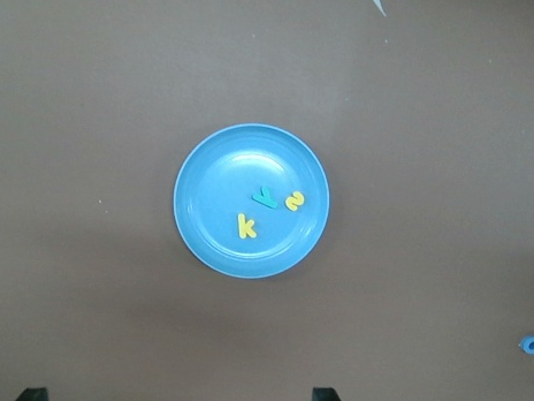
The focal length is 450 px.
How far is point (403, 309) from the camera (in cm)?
61.5
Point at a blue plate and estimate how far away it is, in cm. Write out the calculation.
Pixel: (250, 197)
Edges: (181, 235), (320, 166)
Size in pixels = √((320 - 181)² + (235 - 166)²) = 155 px
Actual size ≈ 19.7 cm
Depth = focal length · actual size / size in pixels = 450 · 19.7 / 155 = 57.2 cm
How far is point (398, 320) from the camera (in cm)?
61.7
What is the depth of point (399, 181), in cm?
58.6
